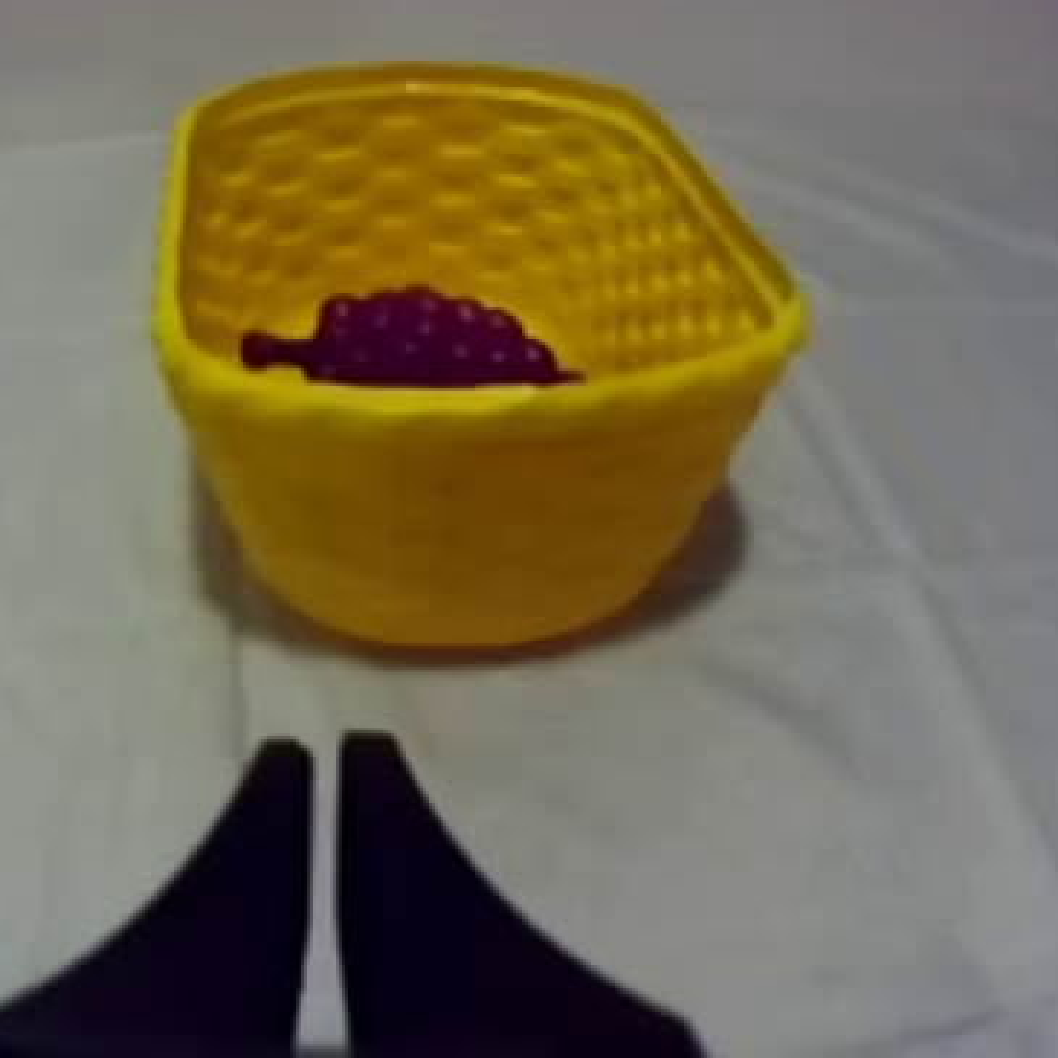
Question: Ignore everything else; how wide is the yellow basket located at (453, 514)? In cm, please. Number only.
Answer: 16.3

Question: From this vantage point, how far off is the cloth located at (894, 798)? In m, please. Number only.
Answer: 0.296

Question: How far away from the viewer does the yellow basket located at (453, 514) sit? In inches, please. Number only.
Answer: 11.2

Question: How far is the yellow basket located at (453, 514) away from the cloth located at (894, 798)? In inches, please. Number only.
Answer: 6.1

